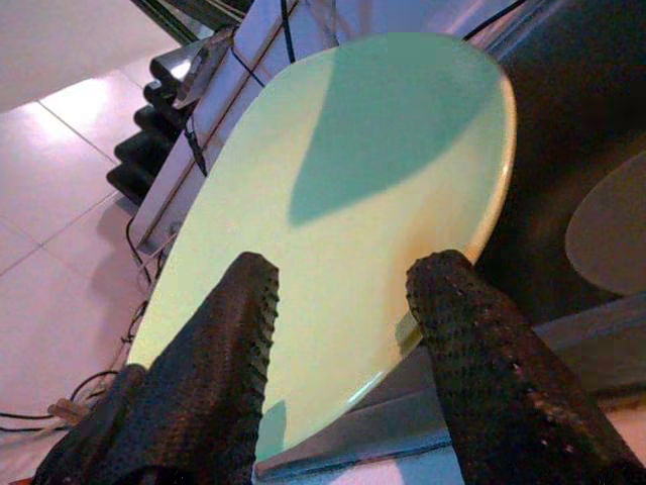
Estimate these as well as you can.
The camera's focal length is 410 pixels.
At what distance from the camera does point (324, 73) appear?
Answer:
That's 9.1 inches.
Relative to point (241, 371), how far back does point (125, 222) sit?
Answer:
33.4 inches, approximately.
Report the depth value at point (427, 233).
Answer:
Depth: 5.3 inches.
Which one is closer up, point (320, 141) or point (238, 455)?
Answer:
Point (238, 455) is nearer.
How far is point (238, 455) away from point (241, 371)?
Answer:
roughly 0.5 inches
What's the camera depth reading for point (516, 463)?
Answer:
Maybe 2.4 inches.
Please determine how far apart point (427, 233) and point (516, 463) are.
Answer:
3.2 inches or so.
